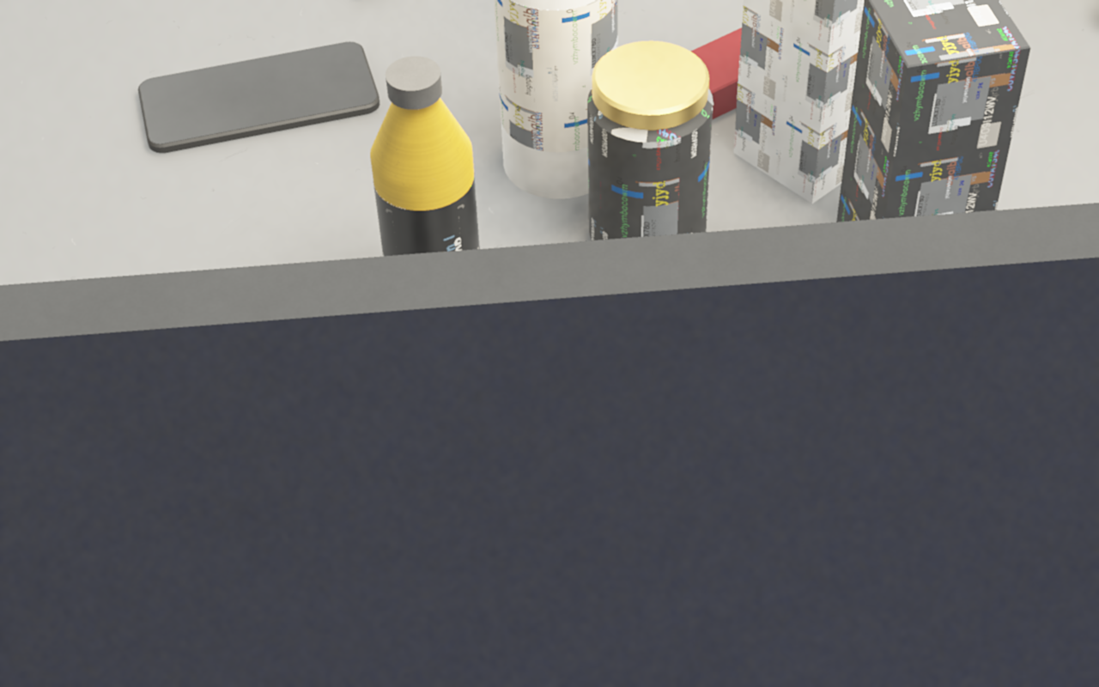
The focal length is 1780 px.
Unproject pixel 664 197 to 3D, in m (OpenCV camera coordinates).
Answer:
(0.069, -0.088, 1.066)

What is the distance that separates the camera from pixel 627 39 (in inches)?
50.36

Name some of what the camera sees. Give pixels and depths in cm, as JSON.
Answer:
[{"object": "jar", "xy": [648, 142], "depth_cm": 103.4}, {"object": "box", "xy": [931, 108], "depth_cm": 96.3}]

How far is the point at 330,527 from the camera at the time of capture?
0.507 metres

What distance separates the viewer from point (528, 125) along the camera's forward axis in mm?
1126

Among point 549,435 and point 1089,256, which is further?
point 549,435

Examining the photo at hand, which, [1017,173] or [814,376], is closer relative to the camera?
[814,376]

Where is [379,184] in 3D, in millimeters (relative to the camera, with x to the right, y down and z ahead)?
(-96, -89, 1000)

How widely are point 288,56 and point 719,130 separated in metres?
0.310

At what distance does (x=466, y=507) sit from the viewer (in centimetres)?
50.6

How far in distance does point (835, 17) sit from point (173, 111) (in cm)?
46.2

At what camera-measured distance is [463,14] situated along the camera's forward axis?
4.280ft

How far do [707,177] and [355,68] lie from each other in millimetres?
299

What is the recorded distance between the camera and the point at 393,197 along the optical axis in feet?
3.270

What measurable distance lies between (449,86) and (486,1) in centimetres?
10.2

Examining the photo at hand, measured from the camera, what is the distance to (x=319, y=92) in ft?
4.047

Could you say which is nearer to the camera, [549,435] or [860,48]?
[549,435]

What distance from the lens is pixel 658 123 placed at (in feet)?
3.371
